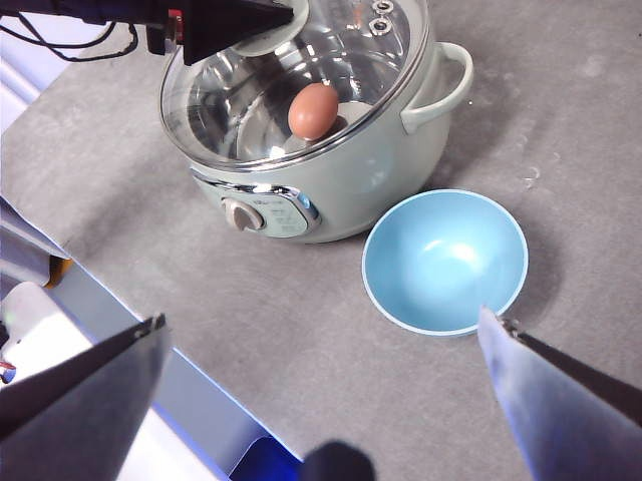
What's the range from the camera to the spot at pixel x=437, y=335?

33.2 centimeters, roughly.

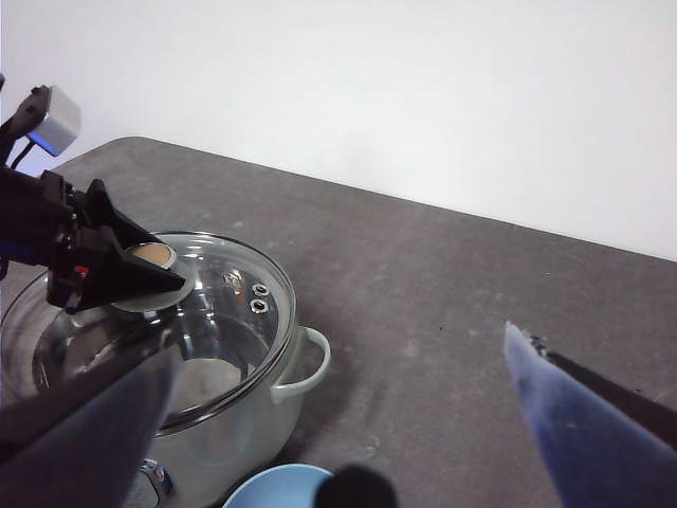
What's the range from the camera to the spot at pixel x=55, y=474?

8.0 centimeters, roughly.

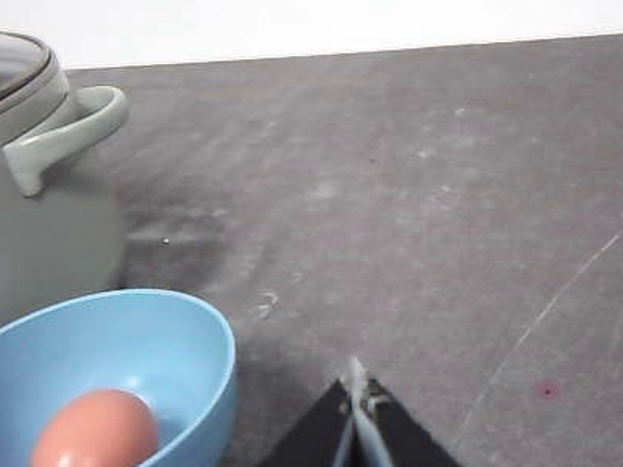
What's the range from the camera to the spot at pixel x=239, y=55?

84.4 centimeters, roughly.

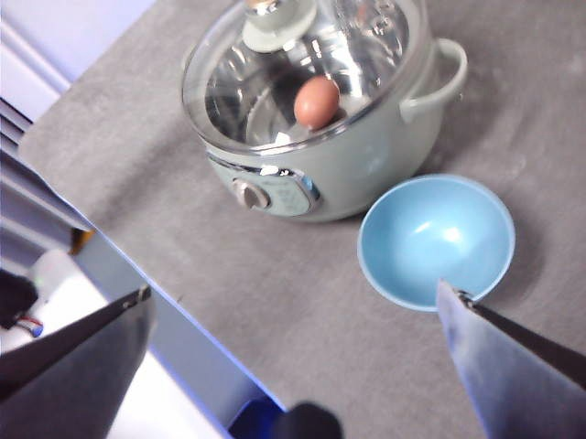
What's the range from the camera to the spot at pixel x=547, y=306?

33.5 centimeters, roughly.

